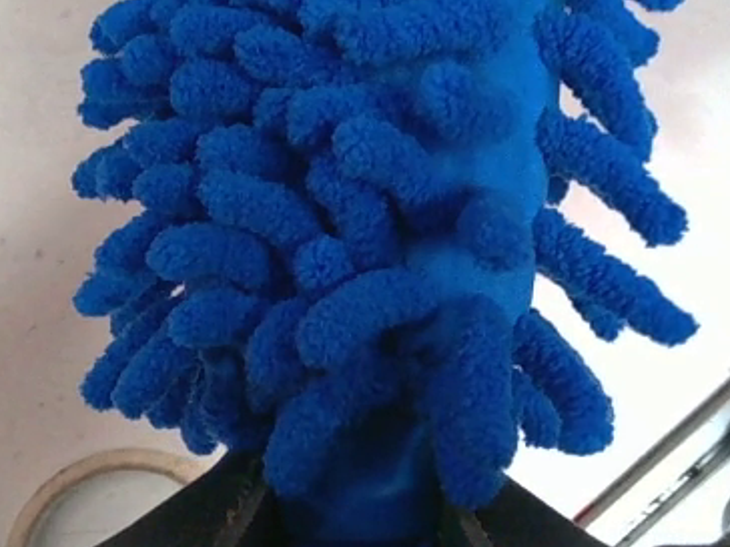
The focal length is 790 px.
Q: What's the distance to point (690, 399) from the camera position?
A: Approximately 324 mm.
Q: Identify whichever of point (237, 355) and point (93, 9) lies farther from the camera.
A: Point (93, 9).
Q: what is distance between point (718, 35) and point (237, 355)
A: Approximately 323 mm.
